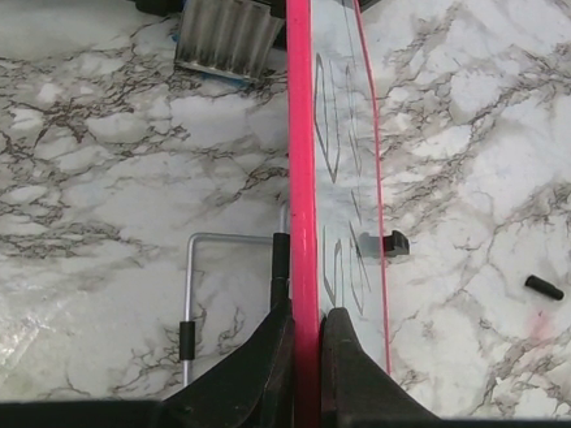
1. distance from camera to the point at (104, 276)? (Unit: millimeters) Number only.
344
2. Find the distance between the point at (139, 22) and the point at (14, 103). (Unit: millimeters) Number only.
108
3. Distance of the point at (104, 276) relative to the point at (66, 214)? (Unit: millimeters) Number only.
48
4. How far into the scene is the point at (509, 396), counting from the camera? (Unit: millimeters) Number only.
425
